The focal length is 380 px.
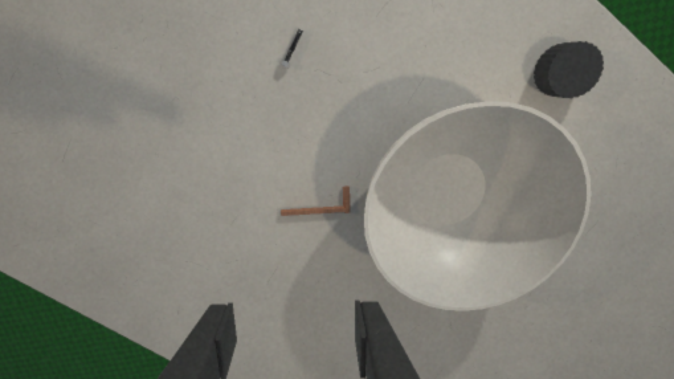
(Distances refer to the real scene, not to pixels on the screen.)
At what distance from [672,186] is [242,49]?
0.40m

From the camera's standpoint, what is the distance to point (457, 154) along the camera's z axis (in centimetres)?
33.8

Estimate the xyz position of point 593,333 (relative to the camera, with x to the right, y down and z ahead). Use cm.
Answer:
(26.9, 15.2, 41.3)

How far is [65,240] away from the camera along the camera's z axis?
34.3cm

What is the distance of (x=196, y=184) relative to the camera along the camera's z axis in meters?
0.34

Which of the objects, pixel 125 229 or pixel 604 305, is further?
pixel 604 305

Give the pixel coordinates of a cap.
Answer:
(568, 69)

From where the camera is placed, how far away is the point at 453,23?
30.8 cm

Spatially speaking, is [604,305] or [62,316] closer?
[604,305]

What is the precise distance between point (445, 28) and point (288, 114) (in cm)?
14.4

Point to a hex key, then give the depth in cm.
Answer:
[322,210], 34.4 cm

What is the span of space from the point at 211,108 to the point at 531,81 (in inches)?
10.61

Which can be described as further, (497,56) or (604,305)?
(604,305)

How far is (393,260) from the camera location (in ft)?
1.07

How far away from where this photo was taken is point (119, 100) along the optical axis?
0.31 meters

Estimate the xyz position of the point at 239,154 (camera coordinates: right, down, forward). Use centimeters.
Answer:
(-8.8, -3.1, 32.9)

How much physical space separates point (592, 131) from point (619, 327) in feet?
0.72

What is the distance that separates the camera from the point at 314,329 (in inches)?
15.39

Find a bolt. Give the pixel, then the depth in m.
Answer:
[291, 49], 0.300 m

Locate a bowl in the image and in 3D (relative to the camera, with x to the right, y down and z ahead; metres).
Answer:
(477, 206), at (0.128, 0.015, 0.354)

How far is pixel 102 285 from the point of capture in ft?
1.18
